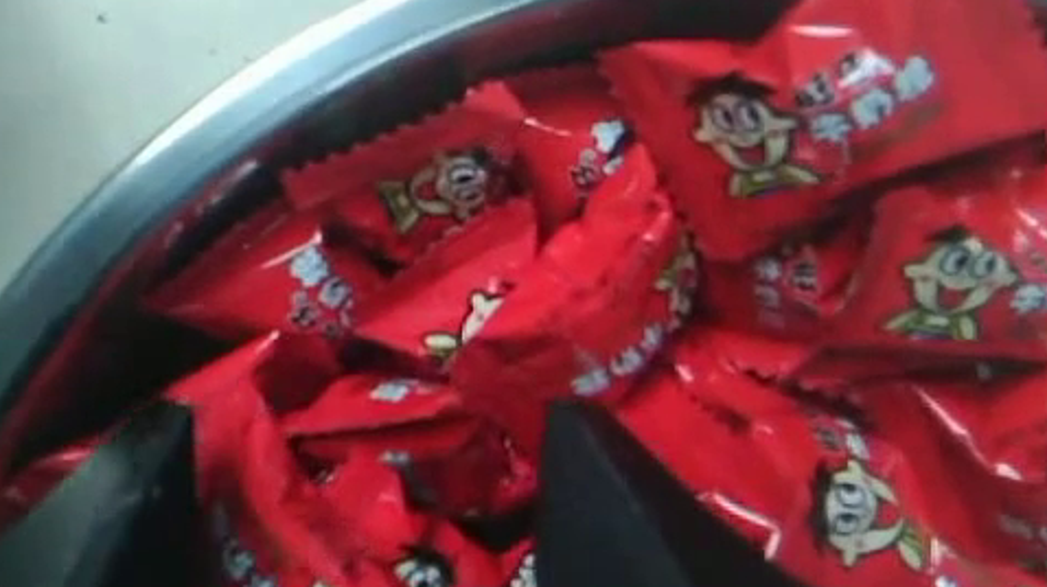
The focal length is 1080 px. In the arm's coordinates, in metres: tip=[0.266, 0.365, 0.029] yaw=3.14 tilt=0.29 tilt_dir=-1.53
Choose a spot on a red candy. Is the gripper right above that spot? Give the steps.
Red candy: pixel (912, 64)
Spot straight below the gripper: (371, 447)
Gap right in the picture: about 0.057 m
Gap up in the picture: about 0.046 m
Picture right, in the arm's axes = (cos(yaw), sin(yaw)) = (cos(3.14), sin(3.14)) = (-1.000, 0.002)
Picture up, in the arm's axes = (-sin(yaw), cos(yaw)) = (-0.002, -1.000)
Move = gap right * picture right + gap up * picture up = 0.057 * (-1.000, 0.002) + 0.046 * (-0.002, -1.000) = (-0.057, -0.046) m
Target = tip + move = (0.266, 0.365) + (-0.057, -0.046) = (0.209, 0.319) m
Distance to move = sqrt((-0.057)^2 + (-0.046)^2) = 0.073 m
Lined up (within 0.02 m)? 0.073 >= 0.02, so no
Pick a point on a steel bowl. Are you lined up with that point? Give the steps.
Steel bowl: pixel (64, 349)
Spot straight below the gripper: (371, 447)
Gap right in the picture: about -0.036 m
Gap up in the picture: about 0.011 m
Picture right, in the arm's axes = (cos(yaw), sin(yaw)) = (cos(3.14), sin(3.14)) = (-1.000, 0.002)
Picture up, in the arm's axes = (-sin(yaw), cos(yaw)) = (-0.002, -1.000)
Move = gap right * picture right + gap up * picture up = -0.036 * (-1.000, 0.002) + 0.011 * (-0.002, -1.000) = (0.036, -0.011) m
Target = tip + move = (0.266, 0.365) + (0.036, -0.011) = (0.302, 0.354) m
Distance to move = sqrt(0.036^2 + (-0.011)^2) = 0.038 m
Lined up (within 0.02 m)? 0.038 >= 0.02, so no
